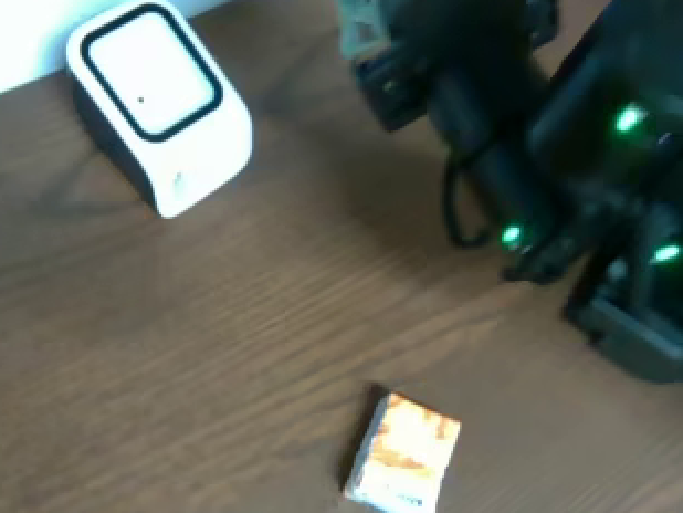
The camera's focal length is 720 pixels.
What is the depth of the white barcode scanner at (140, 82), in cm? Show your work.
Real size: about 13.7 cm
Opposite edges: (95, 18), (215, 187)
Size in pixels = sqrt((215 - 95)^2 + (187 - 18)^2) = 207 px
Distance = focal length * real size / size in pixels = 720 * 13.7 / 207 = 47.7 cm
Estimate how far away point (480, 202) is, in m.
0.333
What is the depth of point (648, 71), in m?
0.242
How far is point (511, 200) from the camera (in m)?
0.318
